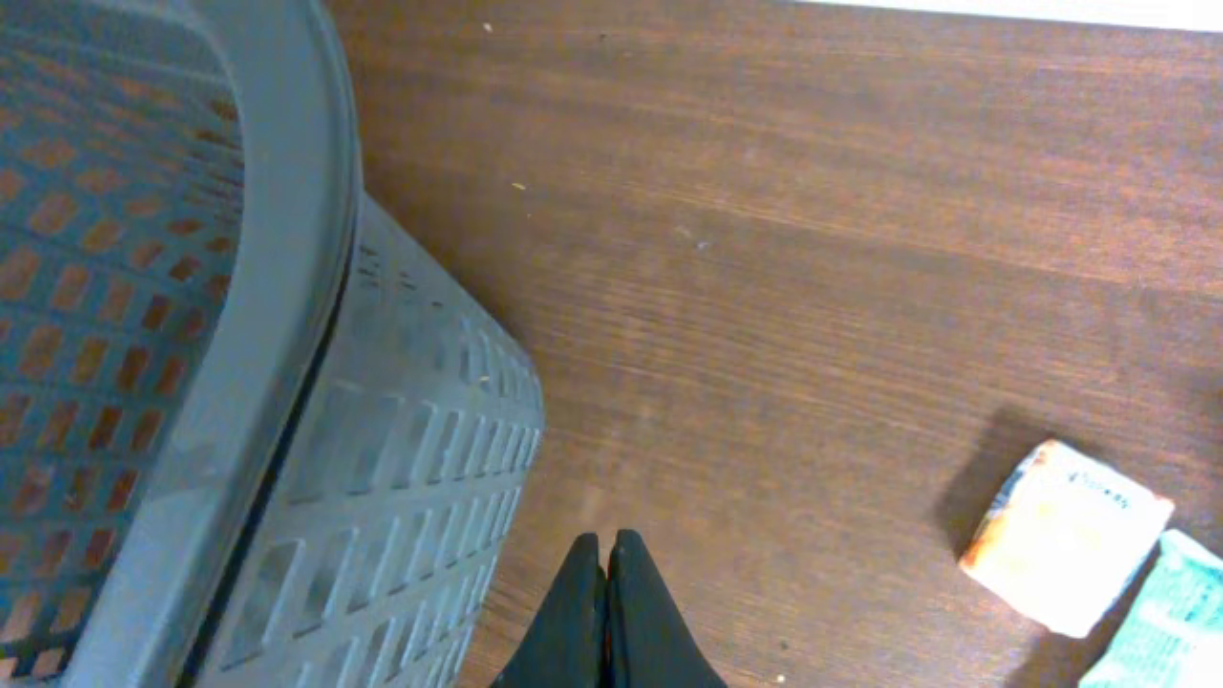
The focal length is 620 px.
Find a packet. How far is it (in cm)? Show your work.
Pixel: (1072, 524)
Endpoints: (1021, 612), (1106, 467)
Span in the image = sqrt((1106 - 1021)^2 + (612 - 467)^2) = 168 px
Real span ≈ 7.9 cm
Distance = focal length * real span / span in the image = 620 * 7.9 / 168 = 29.2 cm
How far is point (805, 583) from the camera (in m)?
0.329
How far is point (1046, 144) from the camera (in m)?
0.346
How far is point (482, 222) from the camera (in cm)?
41.4
